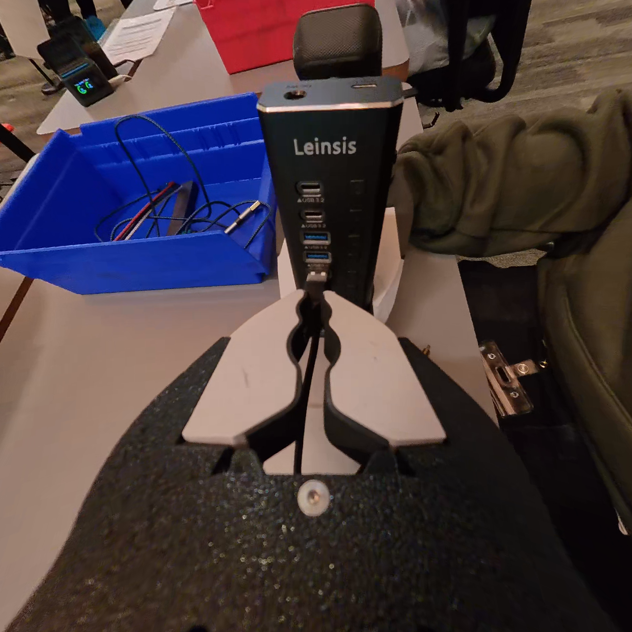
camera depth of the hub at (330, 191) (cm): 10.9
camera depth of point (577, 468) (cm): 21.9
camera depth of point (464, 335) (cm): 25.5
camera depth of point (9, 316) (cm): 37.0
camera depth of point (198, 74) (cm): 54.7
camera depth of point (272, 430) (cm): 6.7
